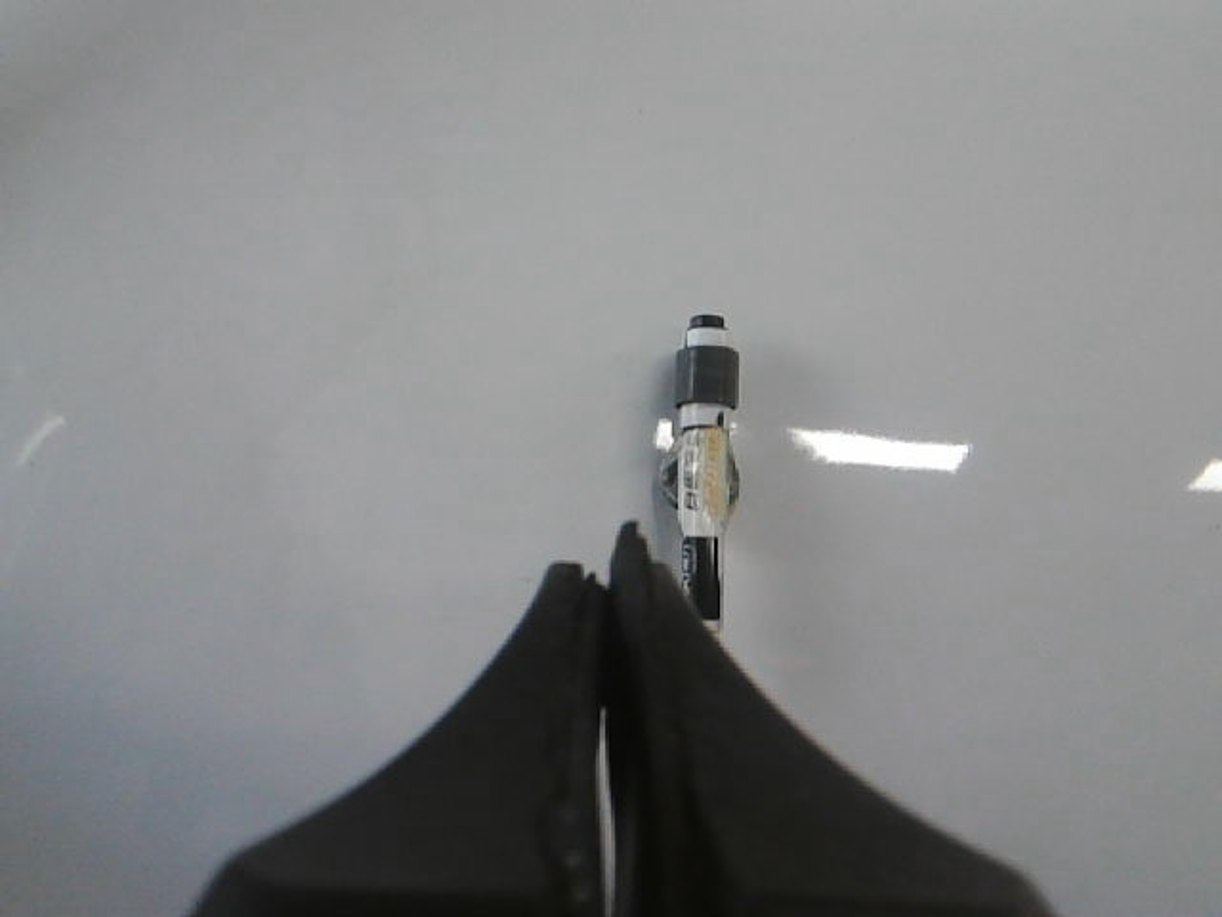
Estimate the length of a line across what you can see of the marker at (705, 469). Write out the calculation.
Actual size ≈ 2.8 cm
Edges: (661, 469), (737, 469)
Size in pixels = 737 - 661 = 76 px
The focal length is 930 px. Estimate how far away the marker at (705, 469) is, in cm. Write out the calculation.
Depth = focal length * actual size / size in pixels = 930 * 2.8 / 76 = 34.3 cm
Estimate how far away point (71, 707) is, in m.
0.344
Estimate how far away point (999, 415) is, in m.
0.367
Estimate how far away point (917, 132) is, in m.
0.378
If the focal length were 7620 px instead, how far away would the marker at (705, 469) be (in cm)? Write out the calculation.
Depth = focal length * actual size / size in pixels = 7620 * 2.8 / 76 = 280.7 cm
